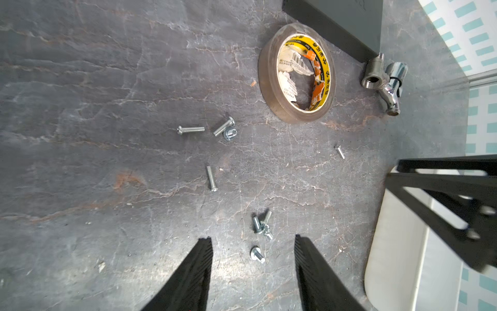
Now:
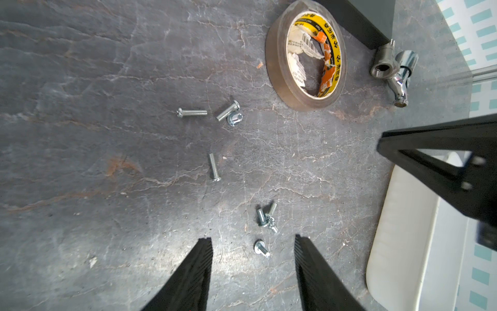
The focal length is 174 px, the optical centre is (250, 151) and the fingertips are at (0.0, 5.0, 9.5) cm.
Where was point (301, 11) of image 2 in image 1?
[289, 34]
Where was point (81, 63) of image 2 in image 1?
[94, 91]
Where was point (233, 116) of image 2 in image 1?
[228, 131]
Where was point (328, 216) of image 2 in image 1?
[323, 223]
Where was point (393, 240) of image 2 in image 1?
[389, 247]
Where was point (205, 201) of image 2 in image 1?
[203, 210]
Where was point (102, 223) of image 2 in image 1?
[110, 231]
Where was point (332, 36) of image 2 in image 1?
[320, 54]
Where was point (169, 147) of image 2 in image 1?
[171, 161]
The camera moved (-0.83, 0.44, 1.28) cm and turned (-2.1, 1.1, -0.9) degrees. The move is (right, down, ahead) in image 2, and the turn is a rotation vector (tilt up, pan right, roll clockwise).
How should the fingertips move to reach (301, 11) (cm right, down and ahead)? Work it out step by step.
In image 1: (289, 34)
Lens distortion: small
Corrected for the turn = (289, 34) rotated by (2.1, -1.1, 0.9) degrees = (288, 26)
Disparity in y = 26 - 11 = 15 px
Pixels from centre = 26 - 151 = -125 px
Depth = (focal length * move down - pixels from centre * move ahead) / disparity = (174 * 0.44 - (-125) * 1.28) / 15 = (76.56 - (-160)) / 15 = 236.56 / 15 = 15.8 cm
Right of the camera: about 4.6 cm
Down from the camera: about -12.0 cm
Offset = (right, down, depth) - fingertips = (4.6, -12.0, 15.8) - (0.0, 5.0, 9.5) = (4.6, -17.0, 6.3) cm
Between the fingers? no
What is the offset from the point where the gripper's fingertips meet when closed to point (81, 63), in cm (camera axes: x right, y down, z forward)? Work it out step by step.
In image 1: (94, 91)
Lens distortion: small
Corrected for the turn = (94, 91) rotated by (2.1, -1.1, 0.9) degrees = (87, 80)
Disparity in y = 80 - 63 = 17 px
Pixels from centre = 80 - 151 = -71 px
Depth = (focal length * move down - pixels from centre * move ahead) / disparity = (174 * 0.44 - (-71) * 1.28) / 17 = (76.56 - (-90.88)) / 17 = 167.44 / 17 = 9.8 cm
Right of the camera: about -9.6 cm
Down from the camera: about -4.7 cm
Offset = (right, down, depth) - fingertips = (-9.6, -4.7, 9.8) - (0.0, 5.0, 9.5) = (-9.6, -9.7, 0.3) cm
Between the fingers? no
